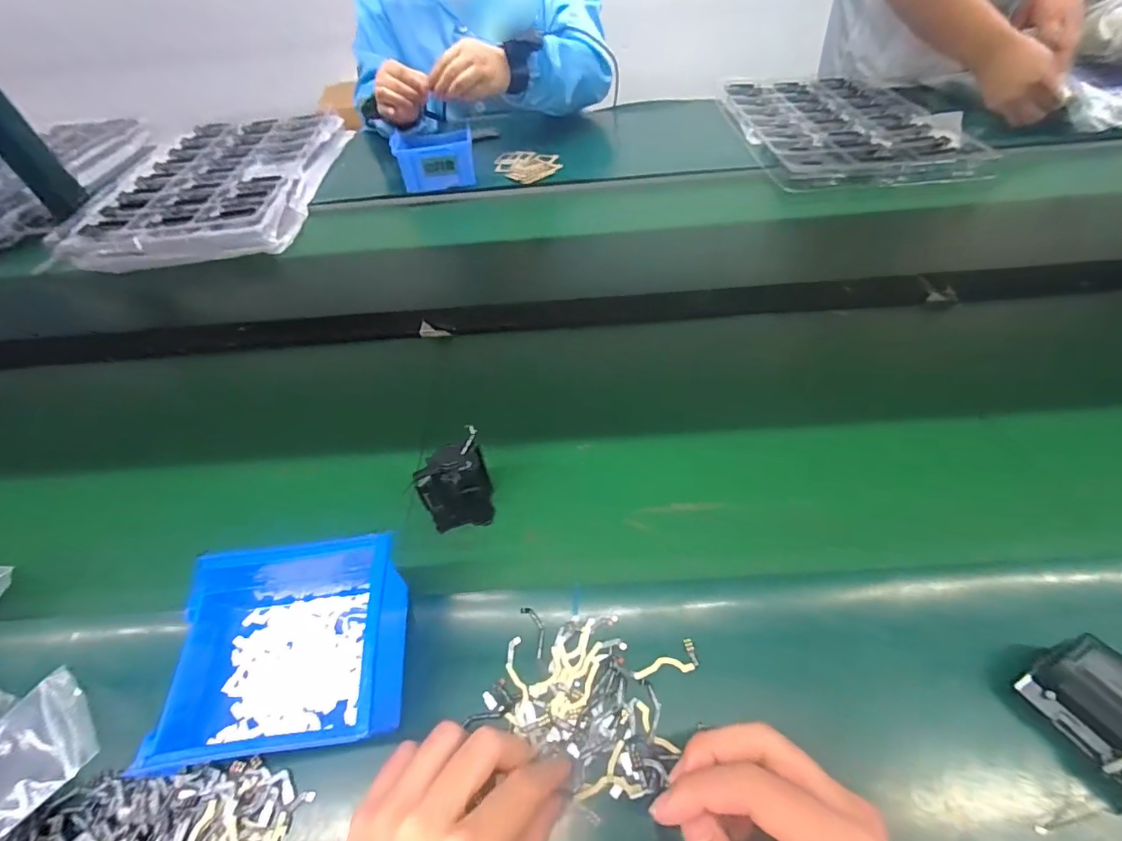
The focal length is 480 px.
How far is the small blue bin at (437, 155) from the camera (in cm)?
77.7
